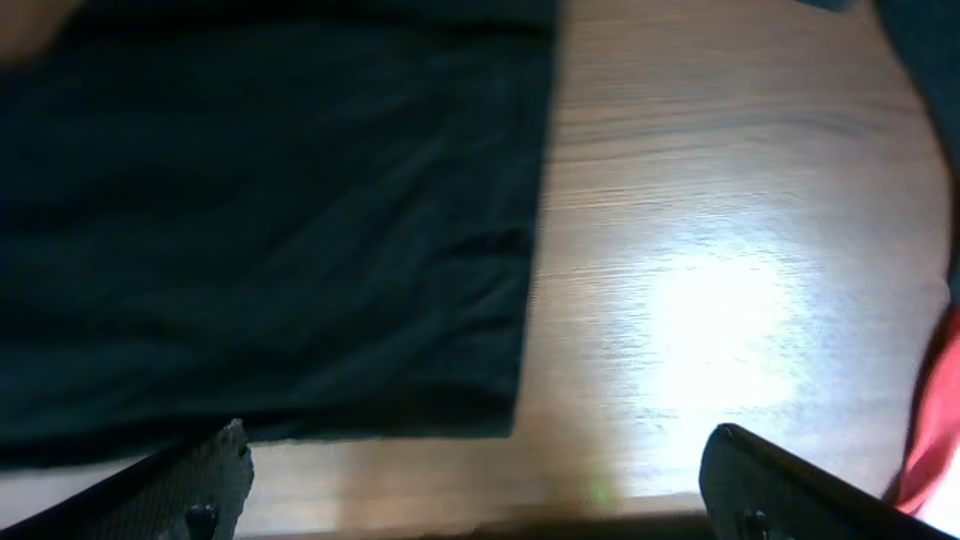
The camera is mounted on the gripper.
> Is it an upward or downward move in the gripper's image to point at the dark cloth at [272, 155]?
Up.
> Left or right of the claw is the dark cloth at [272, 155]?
Left.
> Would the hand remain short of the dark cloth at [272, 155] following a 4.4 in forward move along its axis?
Yes.
